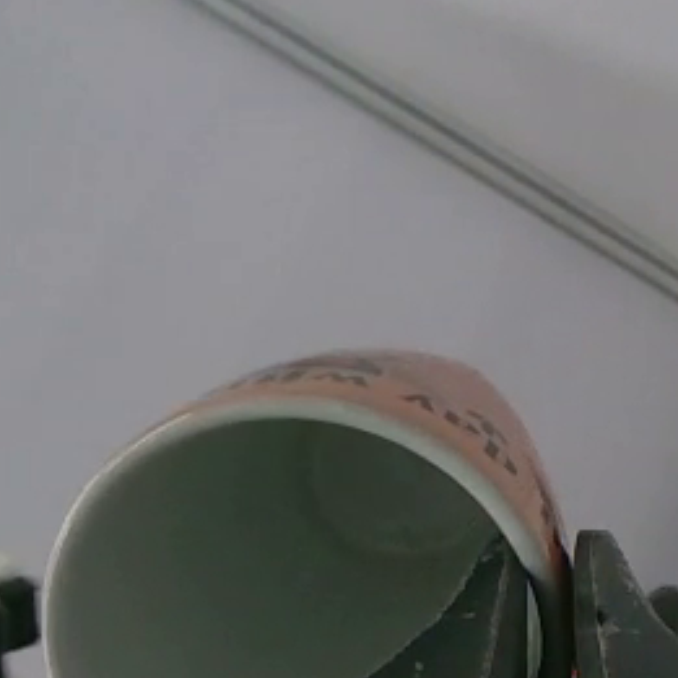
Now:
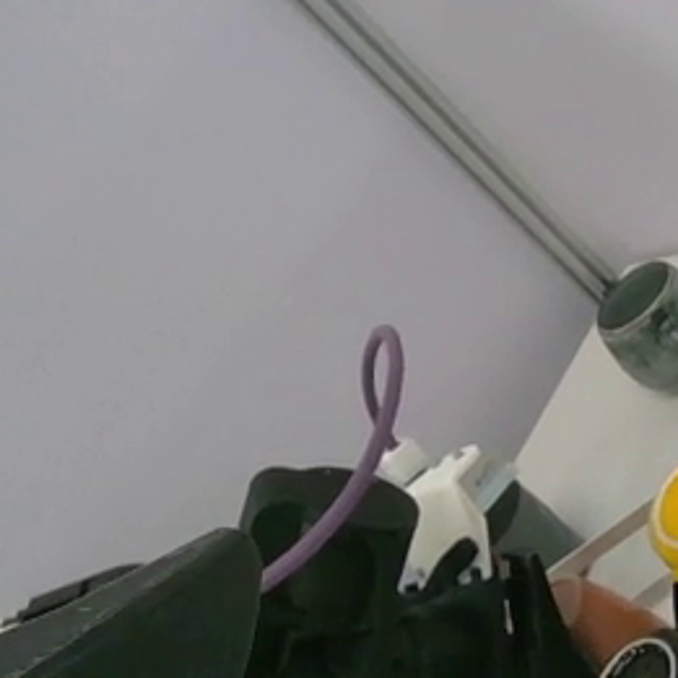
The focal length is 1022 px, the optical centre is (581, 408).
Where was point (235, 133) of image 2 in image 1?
[370, 276]
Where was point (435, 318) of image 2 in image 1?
[598, 411]
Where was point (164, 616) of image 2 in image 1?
on the gripper
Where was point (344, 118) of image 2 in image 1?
[473, 234]
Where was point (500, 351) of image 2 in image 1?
[672, 431]
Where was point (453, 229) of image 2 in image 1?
[602, 318]
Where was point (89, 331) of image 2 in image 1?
hidden
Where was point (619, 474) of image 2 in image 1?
out of view
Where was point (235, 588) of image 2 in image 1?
on the gripper
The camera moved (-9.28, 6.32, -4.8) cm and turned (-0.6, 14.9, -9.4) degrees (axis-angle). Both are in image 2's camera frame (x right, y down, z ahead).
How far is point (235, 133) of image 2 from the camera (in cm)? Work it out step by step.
In image 1: (370, 276)
Lens distortion: small
Corrected for the turn = (370, 276) rotated by (0.6, -14.9, 9.4) degrees = (100, 194)
Disparity in x = 100 - 235 = -135 px
Pixels from centre = 100 - 581 = -481 px
Depth = (focal length * move right - pixels from centre * move ahead) / disparity = (1022 * (-9.28) - (-481) * (-4.8)) / (-135) = (-9484.16 - 2308.8) / (-135) = -11792.96 / (-135) = 87.4 cm
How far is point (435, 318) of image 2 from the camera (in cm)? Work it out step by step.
In image 1: (598, 411)
Lens distortion: small
Corrected for the turn = (598, 411) rotated by (0.6, -14.9, 9.4) degrees = (329, 381)
Disparity in x = 329 - 435 = -106 px
Pixels from centre = 329 - 581 = -252 px
Depth = (focal length * move right - pixels from centre * move ahead) / disparity = (1022 * (-9.28) - (-252) * (-4.8)) / (-106) = (-9484.16 - 1209.6) / (-106) = -10693.76 / (-106) = 100.9 cm
